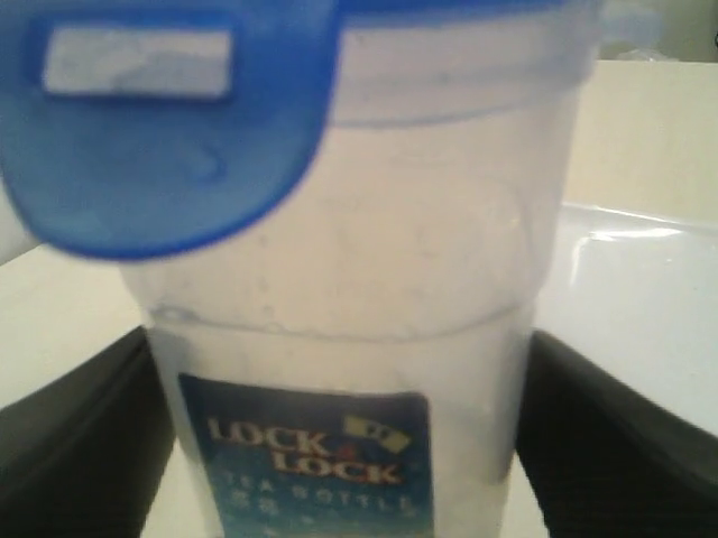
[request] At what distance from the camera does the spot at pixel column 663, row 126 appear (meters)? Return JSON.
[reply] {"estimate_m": 0.473}
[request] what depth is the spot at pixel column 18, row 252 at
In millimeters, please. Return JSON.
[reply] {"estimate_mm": 387}
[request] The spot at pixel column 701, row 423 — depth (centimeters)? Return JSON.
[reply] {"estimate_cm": 20.4}
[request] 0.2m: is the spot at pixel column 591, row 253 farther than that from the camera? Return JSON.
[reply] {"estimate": true}
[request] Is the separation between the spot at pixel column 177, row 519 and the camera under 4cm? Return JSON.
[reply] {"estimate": false}
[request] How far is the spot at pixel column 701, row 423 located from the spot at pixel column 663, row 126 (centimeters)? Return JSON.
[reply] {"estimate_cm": 34.3}
